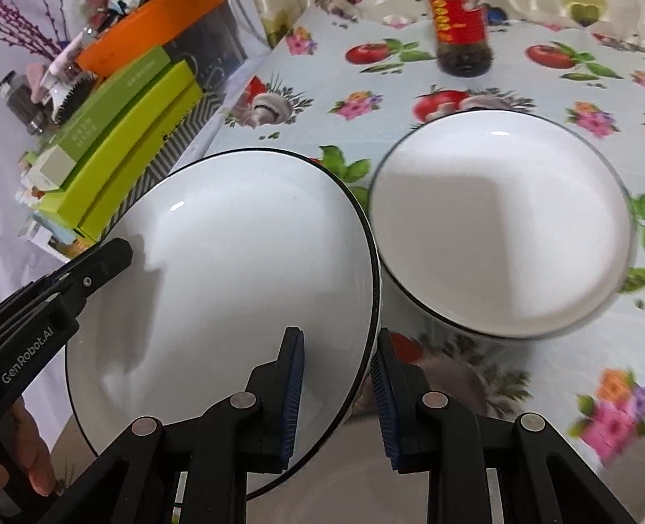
Would you say pixel (371, 25) is behind pixel (499, 331), depth-wise, from the camera's view?
A. Yes B. No
A
Which of these is closer to the viewer: pixel (319, 237) or pixel (126, 19)?
A. pixel (319, 237) B. pixel (126, 19)
A
Which is closer to where the photo was taken from, pixel (272, 270) or pixel (327, 305)?
A. pixel (272, 270) B. pixel (327, 305)
B
Quick one: depth of pixel (484, 374)?
A. 0.331 metres B. 0.157 metres C. 0.074 metres
B
how far between pixel (126, 19) and pixel (499, 331)
A. 0.569 metres B. 0.277 metres
A
